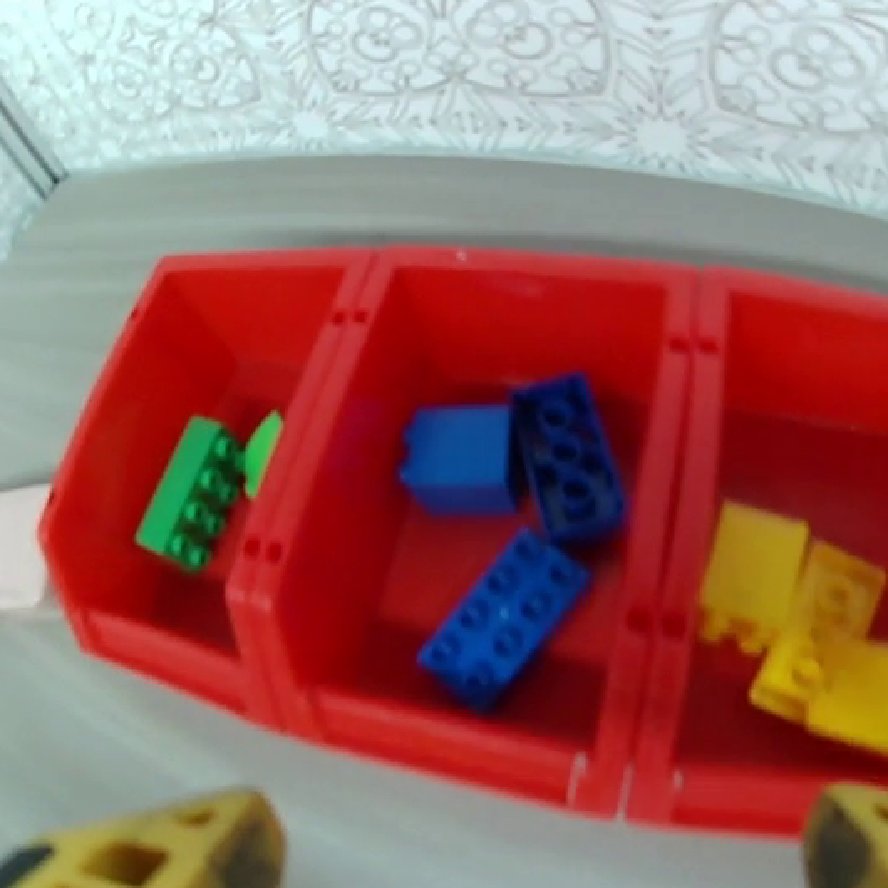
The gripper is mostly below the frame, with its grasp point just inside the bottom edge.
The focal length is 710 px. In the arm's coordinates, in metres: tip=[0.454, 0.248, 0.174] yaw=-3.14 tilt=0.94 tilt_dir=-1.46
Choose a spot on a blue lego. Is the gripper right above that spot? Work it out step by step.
Blue lego: pixel (461, 469)
Spot straight below the gripper: (619, 816)
Gap right in the picture ≈ -0.053 m
Gap up in the picture ≈ 0.123 m
Picture right, in the arm's axes = (cos(yaw), sin(yaw)) = (cos(-3.14), sin(-3.14)) = (-1.000, -0.002)
Picture up, in the arm's axes = (-sin(yaw), cos(yaw)) = (0.002, -1.000)
Move = gap right × picture right + gap up × picture up = -0.053 × (-1.000, -0.002) + 0.123 × (0.002, -1.000) = (0.053, -0.123) m
Goal = tip + move = (0.454, 0.248) + (0.053, -0.123) = (0.507, 0.125) m
Length of the move = √(0.053² + (-0.123)²) = 0.134 m
Lined up (within 0.02 m)? 0.134 ≥ 0.02, so no
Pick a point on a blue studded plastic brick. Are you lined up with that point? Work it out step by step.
Blue studded plastic brick: pixel (488, 639)
Spot straight below the gripper: (619, 816)
Gap right in the picture ≈ -0.045 m
Gap up in the picture ≈ 0.063 m
Picture right, in the arm's axes = (cos(yaw), sin(yaw)) = (cos(-3.14), sin(-3.14)) = (-1.000, -0.002)
Picture up, in the arm's axes = (-sin(yaw), cos(yaw)) = (0.002, -1.000)
Move = gap right × picture right + gap up × picture up = -0.045 × (-1.000, -0.002) + 0.063 × (0.002, -1.000) = (0.045, -0.063) m
Goal = tip + move = (0.454, 0.248) + (0.045, -0.063) = (0.499, 0.185) m
Length of the move = √(0.045² + (-0.063)²) = 0.077 m
Lined up (within 0.02 m)? 0.077 ≥ 0.02, so no
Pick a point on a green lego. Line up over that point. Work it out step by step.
Green lego: pixel (195, 495)
Spot straight below the gripper: (619, 816)
Gap right in the picture ≈ -0.177 m
Gap up in the picture ≈ 0.123 m
Picture right, in the arm's axes = (cos(yaw), sin(yaw)) = (cos(-3.14), sin(-3.14)) = (-1.000, -0.002)
Picture up, in the arm's axes = (-sin(yaw), cos(yaw)) = (0.002, -1.000)
Move = gap right × picture right + gap up × picture up = -0.177 × (-1.000, -0.002) + 0.123 × (0.002, -1.000) = (0.177, -0.123) m
Goal = tip + move = (0.454, 0.248) + (0.177, -0.123) = (0.631, 0.125) m
Length of the move = √(0.177² + (-0.123)²) = 0.216 m
Lined up before moving (within 0.02 m)? 0.216 ≥ 0.02, so no
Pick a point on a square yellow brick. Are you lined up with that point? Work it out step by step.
Square yellow brick: pixel (758, 552)
Spot straight below the gripper: (619, 816)
Gap right in the picture ≈ 0.050 m
Gap up in the picture ≈ 0.085 m
Picture right, in the arm's axes = (cos(yaw), sin(yaw)) = (cos(-3.14), sin(-3.14)) = (-1.000, -0.002)
Picture up, in the arm's axes = (-sin(yaw), cos(yaw)) = (0.002, -1.000)
Move = gap right × picture right + gap up × picture up = 0.050 × (-1.000, -0.002) + 0.085 × (0.002, -1.000) = (-0.050, -0.085) m
Goal = tip + move = (0.454, 0.248) + (-0.050, -0.085) = (0.404, 0.163) m
Length of the move = √((-0.050)² + (-0.085)²) = 0.099 m
Lined up (within 0.02 m)? 0.099 ≥ 0.02, so no
